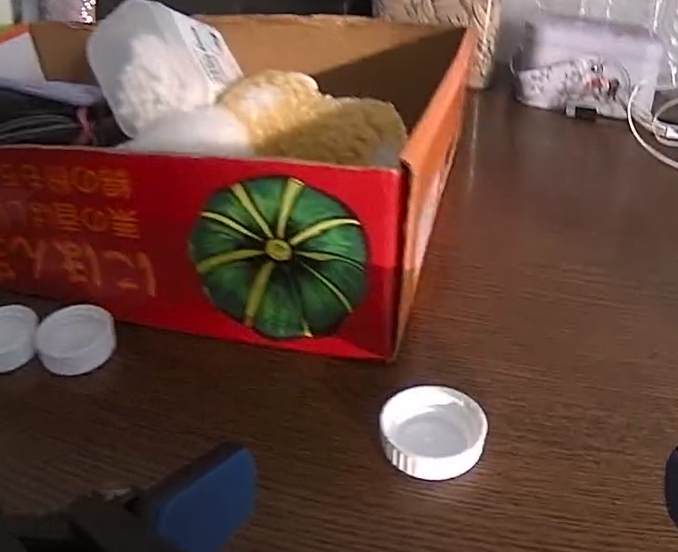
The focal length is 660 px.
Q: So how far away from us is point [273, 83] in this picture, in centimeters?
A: 29.8cm.
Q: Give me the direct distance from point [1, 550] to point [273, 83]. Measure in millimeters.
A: 258mm.
